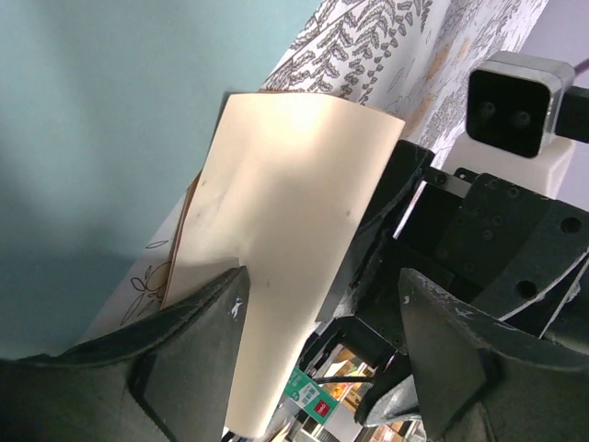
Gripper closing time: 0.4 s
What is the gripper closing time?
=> The gripper closing time is 0.4 s.
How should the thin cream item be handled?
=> Grip gently, without bending it.
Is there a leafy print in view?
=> Yes, there is a leafy print in view.
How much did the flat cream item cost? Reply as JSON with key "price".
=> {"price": "can't tell from the photo"}
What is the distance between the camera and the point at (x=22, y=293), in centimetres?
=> approximately 7.6 cm
